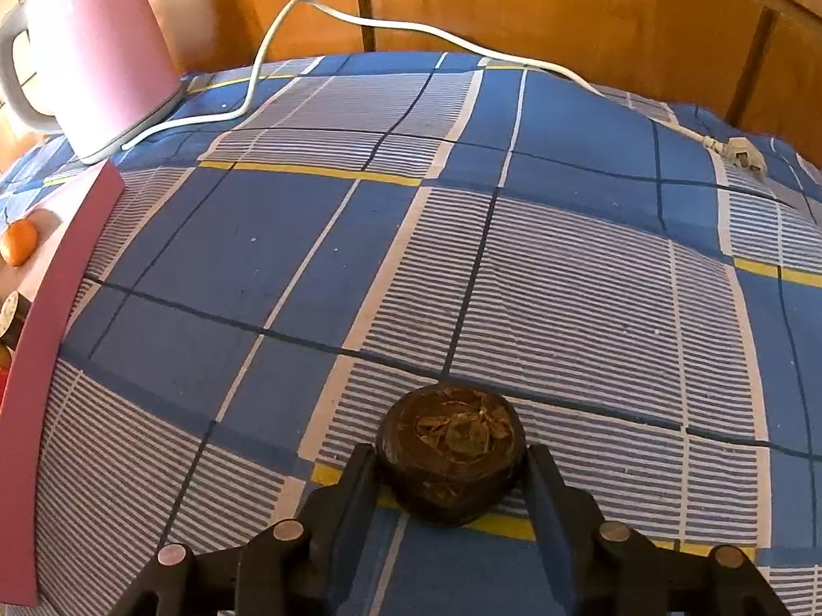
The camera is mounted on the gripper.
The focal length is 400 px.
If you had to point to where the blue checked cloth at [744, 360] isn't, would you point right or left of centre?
left

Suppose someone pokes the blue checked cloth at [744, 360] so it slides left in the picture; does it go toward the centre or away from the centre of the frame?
toward the centre

